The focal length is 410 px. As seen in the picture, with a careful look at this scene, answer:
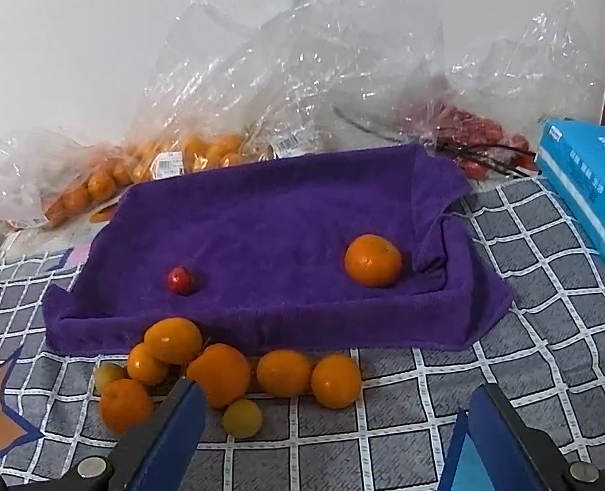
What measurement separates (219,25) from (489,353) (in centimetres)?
41.1

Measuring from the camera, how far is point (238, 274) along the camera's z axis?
13.75 inches

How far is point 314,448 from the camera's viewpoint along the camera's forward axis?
8.70 inches

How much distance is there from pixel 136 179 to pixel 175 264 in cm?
20.8

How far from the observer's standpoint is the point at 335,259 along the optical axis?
33.7 centimetres

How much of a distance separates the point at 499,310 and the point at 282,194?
251 millimetres

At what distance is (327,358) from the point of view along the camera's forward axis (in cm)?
24.8

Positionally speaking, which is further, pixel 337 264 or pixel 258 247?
pixel 258 247

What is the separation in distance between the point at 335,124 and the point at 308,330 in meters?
0.241

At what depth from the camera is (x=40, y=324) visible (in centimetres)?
35.5

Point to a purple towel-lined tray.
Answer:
[263, 200]

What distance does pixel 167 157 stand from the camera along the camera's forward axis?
49.3 cm

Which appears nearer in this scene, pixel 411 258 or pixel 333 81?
pixel 411 258

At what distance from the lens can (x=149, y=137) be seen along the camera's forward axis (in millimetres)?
497

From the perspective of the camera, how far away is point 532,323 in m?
0.252

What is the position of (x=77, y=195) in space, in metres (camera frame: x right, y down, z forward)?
(-0.313, -0.074, 0.505)

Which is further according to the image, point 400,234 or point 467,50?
point 467,50

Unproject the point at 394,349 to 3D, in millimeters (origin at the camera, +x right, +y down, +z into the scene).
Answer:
(61, 70, 264)

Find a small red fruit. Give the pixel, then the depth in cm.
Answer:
[181,280], 33.3 cm

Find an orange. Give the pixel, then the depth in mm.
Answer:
[373,260], 294 mm
